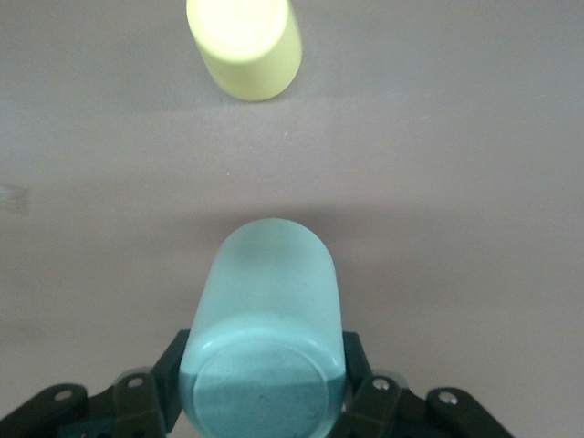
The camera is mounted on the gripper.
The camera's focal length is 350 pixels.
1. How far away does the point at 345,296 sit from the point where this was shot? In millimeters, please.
~308 mm
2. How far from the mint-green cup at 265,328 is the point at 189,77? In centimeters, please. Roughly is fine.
~24 cm
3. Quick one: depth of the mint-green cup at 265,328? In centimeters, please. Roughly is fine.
~11 cm
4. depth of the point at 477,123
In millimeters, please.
~282 mm
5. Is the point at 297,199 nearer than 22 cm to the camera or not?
no
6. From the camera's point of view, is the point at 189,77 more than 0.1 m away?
yes
